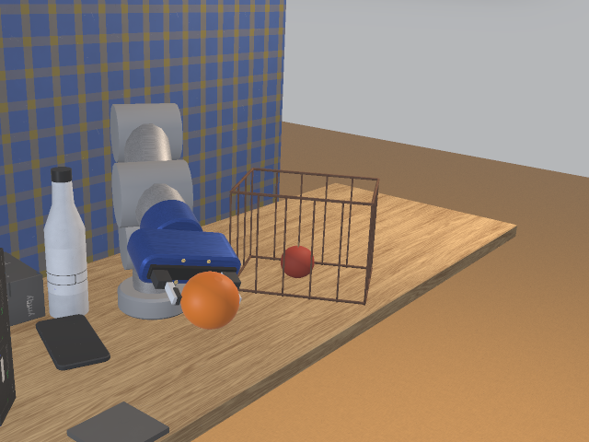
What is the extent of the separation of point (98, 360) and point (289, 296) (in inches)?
14.12

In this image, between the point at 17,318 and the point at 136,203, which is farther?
the point at 17,318

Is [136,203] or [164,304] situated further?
[164,304]

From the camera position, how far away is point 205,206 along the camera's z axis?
1.88m

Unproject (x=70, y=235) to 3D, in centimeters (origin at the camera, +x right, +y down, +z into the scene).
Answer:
(-33.4, 2.1, 109.9)

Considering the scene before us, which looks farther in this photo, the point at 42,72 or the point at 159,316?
the point at 42,72

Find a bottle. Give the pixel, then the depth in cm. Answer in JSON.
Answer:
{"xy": [65, 250], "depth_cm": 110.3}

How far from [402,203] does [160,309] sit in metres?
0.85

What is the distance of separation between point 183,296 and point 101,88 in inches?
32.80

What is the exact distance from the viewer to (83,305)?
3.764 feet

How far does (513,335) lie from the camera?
8.397 feet

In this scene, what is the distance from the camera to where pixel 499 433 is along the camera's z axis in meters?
1.99

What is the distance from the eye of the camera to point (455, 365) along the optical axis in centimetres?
234.2

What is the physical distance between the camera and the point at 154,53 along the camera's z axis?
1.63 m

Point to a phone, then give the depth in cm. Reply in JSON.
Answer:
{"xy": [72, 342], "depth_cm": 105.2}

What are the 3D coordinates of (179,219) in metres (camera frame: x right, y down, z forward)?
(-0.145, -0.002, 0.934)

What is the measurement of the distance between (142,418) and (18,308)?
1.124ft

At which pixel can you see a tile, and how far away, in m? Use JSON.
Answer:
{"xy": [119, 426], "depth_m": 0.862}

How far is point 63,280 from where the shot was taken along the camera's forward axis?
1117mm

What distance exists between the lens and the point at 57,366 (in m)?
0.99
